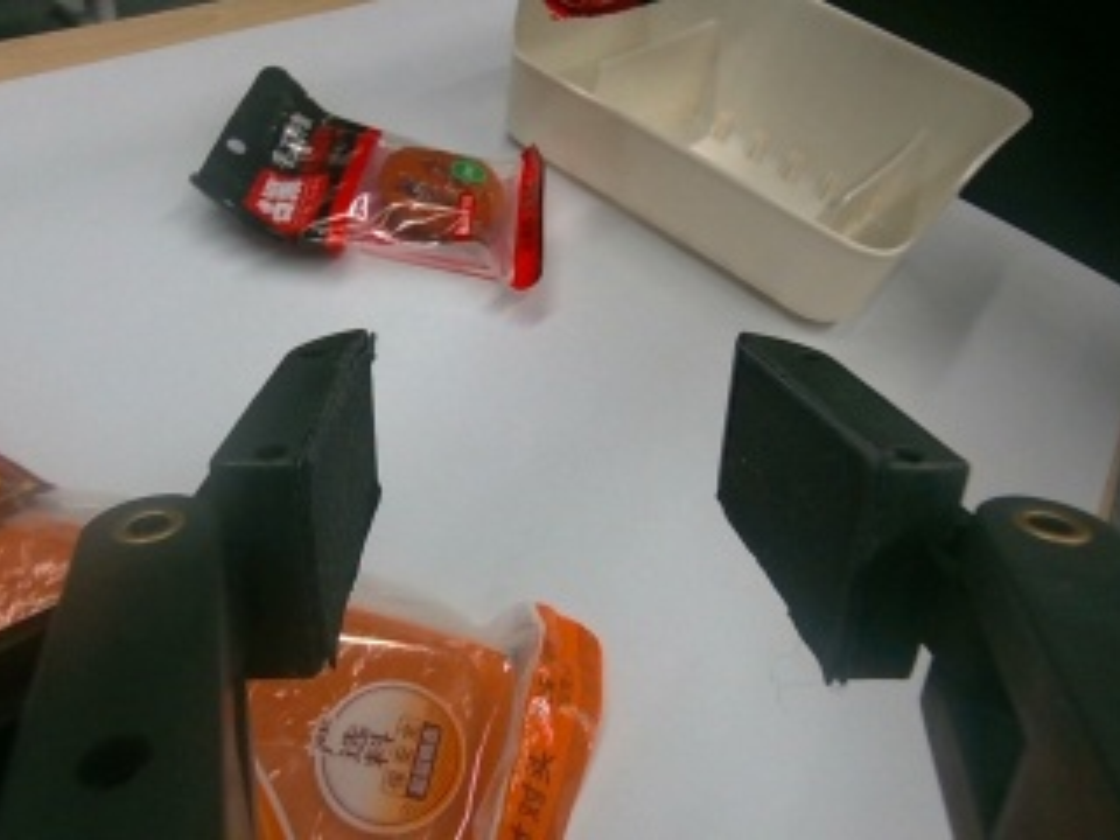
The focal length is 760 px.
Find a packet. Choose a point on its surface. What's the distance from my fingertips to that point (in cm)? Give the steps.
Where the fingertips would meet: at (537, 387), depth ≈ 10.8 cm
Packet: at (337, 183), depth ≈ 34.2 cm
Ahead = object depth − fingertip depth = 34.2 − 10.8 = 23.4 cm
Right of the fingertips ≈ -8.0 cm
Down from the fingertips ≈ -10.2 cm
Total distance = √(ahead² + right² + down²) = √(23.4² + (-8.0)² + (-10.2)²) = 26.8 cm
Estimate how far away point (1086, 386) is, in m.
0.392
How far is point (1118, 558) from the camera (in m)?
0.067
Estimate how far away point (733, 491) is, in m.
0.107
